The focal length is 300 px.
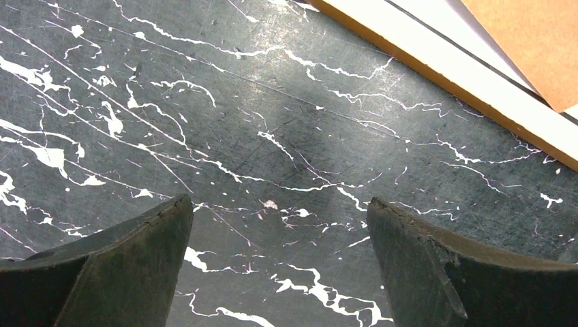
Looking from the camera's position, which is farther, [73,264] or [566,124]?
[566,124]

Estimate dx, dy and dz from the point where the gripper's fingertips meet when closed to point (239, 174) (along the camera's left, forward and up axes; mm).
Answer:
(26, 39, 12)

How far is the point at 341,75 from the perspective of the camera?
0.567 ft

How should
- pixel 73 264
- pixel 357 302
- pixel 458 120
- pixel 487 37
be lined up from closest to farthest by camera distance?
pixel 73 264, pixel 487 37, pixel 458 120, pixel 357 302

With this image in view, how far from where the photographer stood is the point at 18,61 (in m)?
0.171

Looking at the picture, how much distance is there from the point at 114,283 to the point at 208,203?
11.3 cm

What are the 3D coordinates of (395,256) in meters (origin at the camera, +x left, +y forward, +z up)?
(-0.043, 0.113, -0.035)

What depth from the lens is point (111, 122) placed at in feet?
0.591

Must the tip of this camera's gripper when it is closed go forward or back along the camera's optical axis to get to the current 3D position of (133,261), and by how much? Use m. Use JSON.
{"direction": "back", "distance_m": 0.058}

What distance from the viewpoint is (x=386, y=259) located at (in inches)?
4.80

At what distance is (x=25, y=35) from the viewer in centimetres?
16.8

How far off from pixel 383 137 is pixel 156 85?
141mm

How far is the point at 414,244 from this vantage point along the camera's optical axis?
0.097m

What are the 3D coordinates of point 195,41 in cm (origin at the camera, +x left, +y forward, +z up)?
(5.0, 16.9, 7.2)

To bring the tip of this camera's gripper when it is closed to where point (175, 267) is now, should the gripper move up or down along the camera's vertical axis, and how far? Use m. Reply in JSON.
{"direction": "down", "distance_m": 0.026}

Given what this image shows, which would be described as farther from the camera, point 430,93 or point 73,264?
point 430,93

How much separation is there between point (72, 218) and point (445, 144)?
0.249m

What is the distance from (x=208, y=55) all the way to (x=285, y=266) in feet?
0.479

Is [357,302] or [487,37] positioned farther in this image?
[357,302]

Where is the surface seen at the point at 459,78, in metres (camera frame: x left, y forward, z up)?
(-0.094, 0.156, 0.047)

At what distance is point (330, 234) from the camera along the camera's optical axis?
0.653 feet

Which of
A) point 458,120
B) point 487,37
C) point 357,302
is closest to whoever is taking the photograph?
point 487,37

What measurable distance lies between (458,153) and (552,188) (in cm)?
7.0

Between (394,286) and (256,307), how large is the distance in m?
0.132

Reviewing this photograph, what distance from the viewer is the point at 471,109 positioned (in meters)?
0.177

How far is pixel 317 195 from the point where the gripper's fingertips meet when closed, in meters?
0.049

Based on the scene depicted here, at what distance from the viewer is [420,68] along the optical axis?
0.536ft
